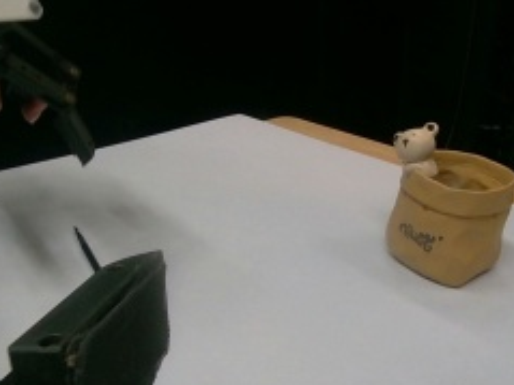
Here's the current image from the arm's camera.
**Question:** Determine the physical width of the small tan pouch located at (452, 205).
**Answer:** 2.9 inches

